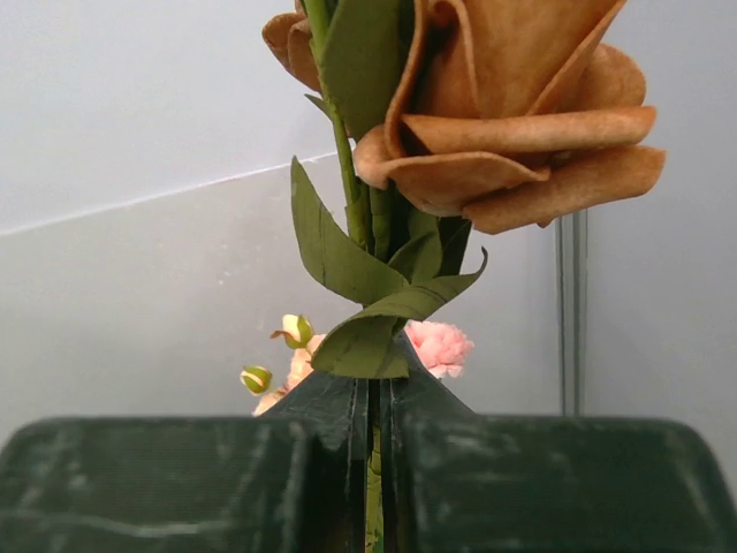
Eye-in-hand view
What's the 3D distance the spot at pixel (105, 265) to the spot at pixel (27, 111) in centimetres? 18.0 cm
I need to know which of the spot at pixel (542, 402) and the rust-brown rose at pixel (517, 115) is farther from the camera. The spot at pixel (542, 402)
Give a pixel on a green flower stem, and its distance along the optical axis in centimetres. (355, 209), 9.9 cm
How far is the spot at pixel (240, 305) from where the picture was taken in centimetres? 65.2 cm
